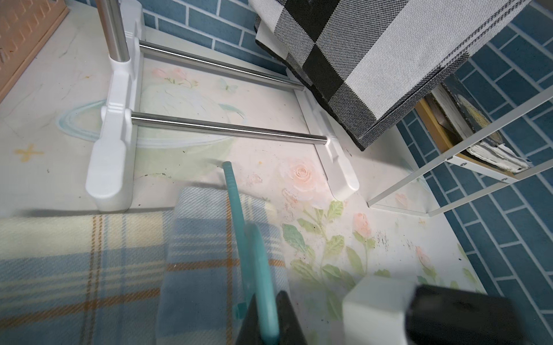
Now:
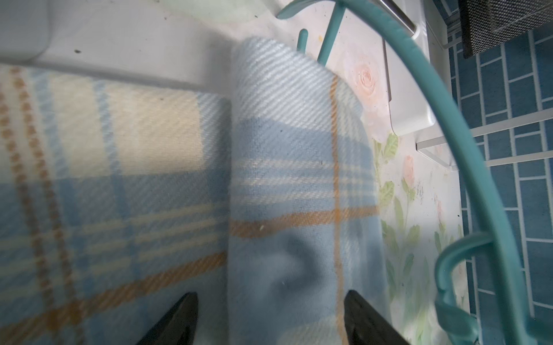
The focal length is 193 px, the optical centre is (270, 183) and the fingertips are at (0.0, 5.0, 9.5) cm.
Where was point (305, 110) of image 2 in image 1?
[208, 210]
